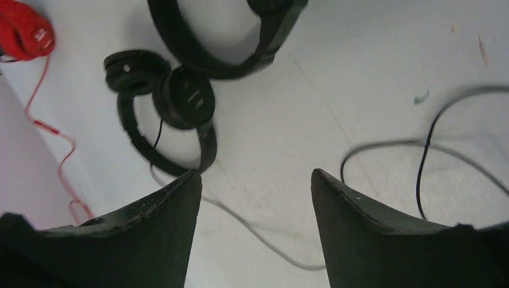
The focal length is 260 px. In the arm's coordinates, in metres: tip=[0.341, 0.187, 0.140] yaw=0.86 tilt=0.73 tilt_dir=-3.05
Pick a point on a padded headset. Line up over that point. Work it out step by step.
Padded headset: pixel (140, 75)
Where the gripper would land: (329, 117)
Offset right in the picture ≈ -0.197 m
Offset up in the picture ≈ 0.035 m
Picture right, in the arm's axes = (cos(yaw), sin(yaw)) = (cos(0.86), sin(0.86)) = (0.652, 0.758)
Picture up, in the arm's axes = (-sin(yaw), cos(yaw)) = (-0.758, 0.652)
Move = offset right * picture right + offset up * picture up = -0.197 * (0.652, 0.758) + 0.035 * (-0.758, 0.652) = (-0.155, -0.127) m
Target = tip + move = (0.341, 0.187) + (-0.155, -0.127) = (0.186, 0.060) m
Distance to move = sqrt((-0.155)^2 + (-0.127)^2) = 0.200 m
Already lined up (within 0.02 m)? 0.200 >= 0.02, so no
